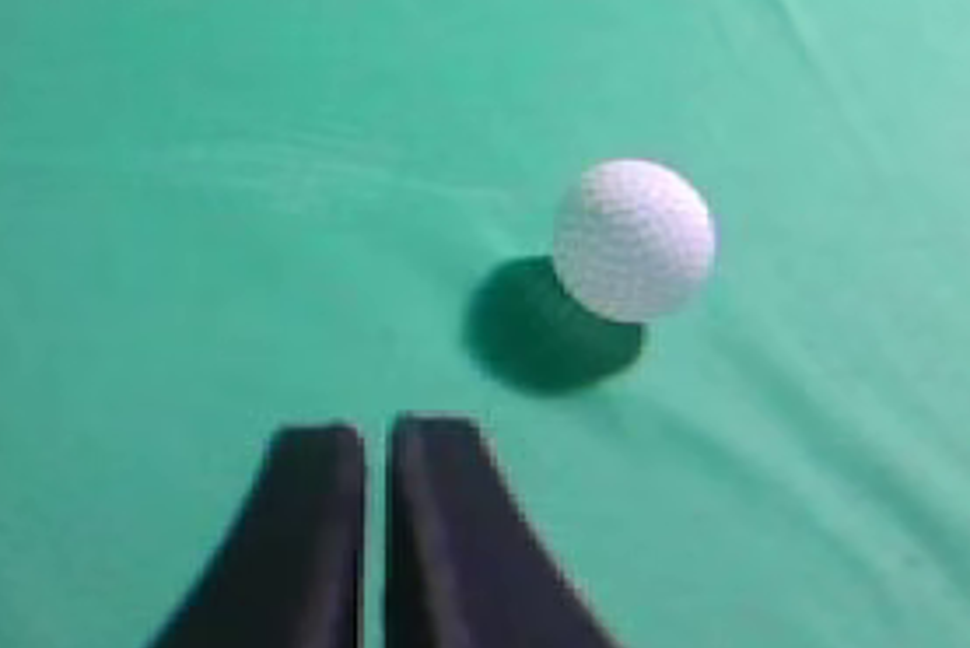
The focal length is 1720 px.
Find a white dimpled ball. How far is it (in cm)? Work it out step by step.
Position in the image: (632, 246)
Edge pixels: (575, 184), (689, 298)
Size in the image = √((689 − 575)² + (298 − 184)²) = 161 px
True size ≈ 3.8 cm
Depth = focal length × true size ÷ size in the image = 1720 × 3.8 ÷ 161 = 40.6 cm
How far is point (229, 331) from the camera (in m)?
0.394
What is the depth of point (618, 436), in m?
0.403
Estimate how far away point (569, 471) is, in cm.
39.1
